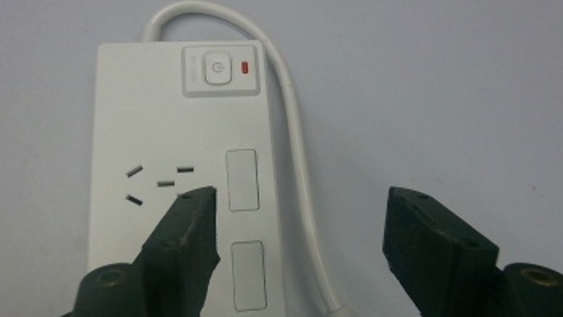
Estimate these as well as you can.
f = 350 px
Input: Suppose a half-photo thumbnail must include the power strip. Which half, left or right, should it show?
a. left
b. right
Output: a
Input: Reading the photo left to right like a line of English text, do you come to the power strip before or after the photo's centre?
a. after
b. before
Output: b
